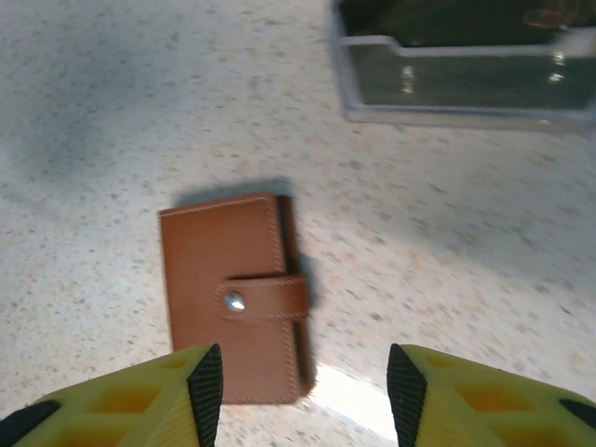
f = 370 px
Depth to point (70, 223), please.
24.6cm
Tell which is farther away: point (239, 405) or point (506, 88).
point (239, 405)
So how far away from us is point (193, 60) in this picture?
21.2cm
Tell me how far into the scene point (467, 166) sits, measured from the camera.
16.2cm
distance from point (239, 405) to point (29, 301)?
17.8cm
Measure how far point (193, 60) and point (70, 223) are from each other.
13.8cm
